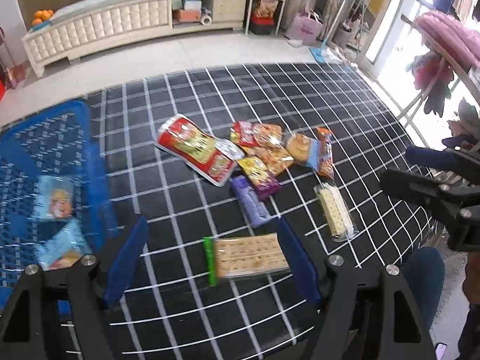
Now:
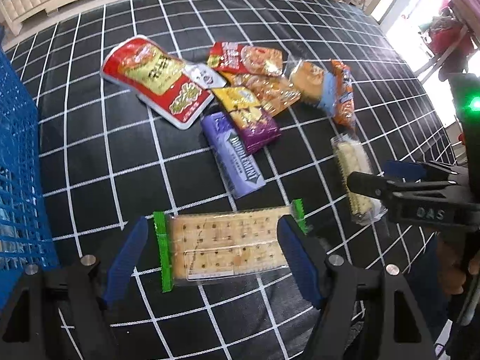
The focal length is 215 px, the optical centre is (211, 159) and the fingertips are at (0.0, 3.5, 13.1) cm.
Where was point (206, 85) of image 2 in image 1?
[232, 156]
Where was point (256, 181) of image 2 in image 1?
[265, 217]
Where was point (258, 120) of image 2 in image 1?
[266, 179]
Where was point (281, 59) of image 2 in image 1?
[281, 132]
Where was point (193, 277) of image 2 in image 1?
[230, 275]
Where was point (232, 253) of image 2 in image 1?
[252, 259]
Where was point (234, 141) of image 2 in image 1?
[251, 193]
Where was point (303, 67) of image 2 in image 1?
[296, 138]
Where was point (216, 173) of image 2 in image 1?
[240, 214]
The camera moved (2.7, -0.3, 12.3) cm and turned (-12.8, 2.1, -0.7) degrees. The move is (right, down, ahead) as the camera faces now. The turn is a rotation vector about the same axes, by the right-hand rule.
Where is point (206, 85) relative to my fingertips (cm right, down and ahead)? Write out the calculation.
Match in image 1: (232, 156)
Lens distortion: too large to triangulate
Estimated depth ~ 22.5 cm
Right of the camera ~ -0.5 cm
Down from the camera ~ -8.1 cm
From the fingertips = (right, down, depth) - fingertips = (-0.5, -8.1, 22.5) - (0.0, 3.5, 13.1) = (-0.5, -11.6, 9.4) cm
Between the fingers? no
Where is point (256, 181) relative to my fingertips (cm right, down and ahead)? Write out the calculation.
Match in image 1: (265, 217)
Lens distortion: too large to triangulate
Estimated depth ~ 17.9 cm
Right of the camera = (x - centre x) * depth / focal length = (256 - 211) * 17.9 / 215 = 3.7 cm
Down from the camera = (y - centre y) * depth / focal length = (181 - 159) * 17.9 / 215 = 1.8 cm
From the fingertips = (right, down, depth) - fingertips = (3.7, 1.8, 17.9) - (0.0, 3.5, 13.1) = (3.7, -1.7, 4.8) cm
Between the fingers? no
